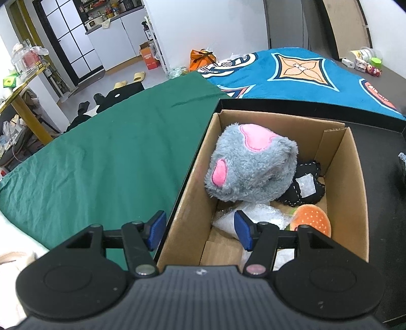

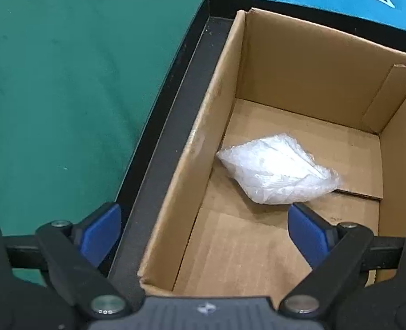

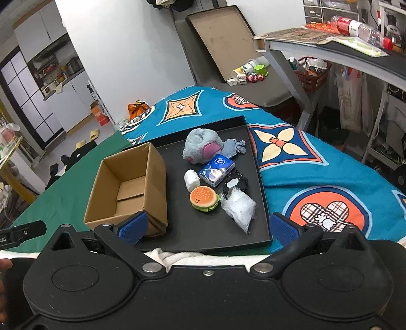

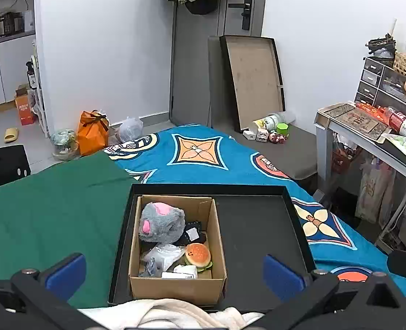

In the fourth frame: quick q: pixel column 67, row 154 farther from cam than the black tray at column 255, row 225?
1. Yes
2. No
1. Yes
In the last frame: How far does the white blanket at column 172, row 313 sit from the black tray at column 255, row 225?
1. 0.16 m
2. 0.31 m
2. 0.31 m
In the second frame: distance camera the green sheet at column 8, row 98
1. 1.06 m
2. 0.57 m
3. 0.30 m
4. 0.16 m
3. 0.30 m
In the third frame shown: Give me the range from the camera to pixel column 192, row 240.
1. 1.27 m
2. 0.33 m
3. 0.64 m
2. 0.33 m
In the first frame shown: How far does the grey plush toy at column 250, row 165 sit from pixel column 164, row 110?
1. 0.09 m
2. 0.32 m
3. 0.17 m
2. 0.32 m
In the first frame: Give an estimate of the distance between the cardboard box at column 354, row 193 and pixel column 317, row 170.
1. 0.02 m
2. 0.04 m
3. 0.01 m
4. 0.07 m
4. 0.07 m
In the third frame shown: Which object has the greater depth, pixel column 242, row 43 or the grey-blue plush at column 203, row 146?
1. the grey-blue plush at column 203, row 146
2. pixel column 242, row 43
2. pixel column 242, row 43
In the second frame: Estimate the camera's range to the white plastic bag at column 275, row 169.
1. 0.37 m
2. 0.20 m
2. 0.20 m
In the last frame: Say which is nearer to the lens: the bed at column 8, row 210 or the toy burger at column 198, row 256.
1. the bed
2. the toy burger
2. the toy burger
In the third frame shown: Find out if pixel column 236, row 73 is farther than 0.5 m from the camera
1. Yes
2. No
1. Yes
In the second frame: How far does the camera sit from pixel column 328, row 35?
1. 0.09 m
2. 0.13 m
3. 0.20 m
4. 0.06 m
3. 0.20 m
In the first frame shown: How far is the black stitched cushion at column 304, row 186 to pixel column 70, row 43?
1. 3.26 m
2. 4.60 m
1. 3.26 m
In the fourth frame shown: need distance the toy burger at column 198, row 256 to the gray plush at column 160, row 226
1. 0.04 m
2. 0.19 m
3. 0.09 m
3. 0.09 m
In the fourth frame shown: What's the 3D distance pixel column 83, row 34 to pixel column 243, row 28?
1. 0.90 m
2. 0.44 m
1. 0.90 m
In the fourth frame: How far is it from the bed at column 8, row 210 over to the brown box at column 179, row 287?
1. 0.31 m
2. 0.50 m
2. 0.50 m
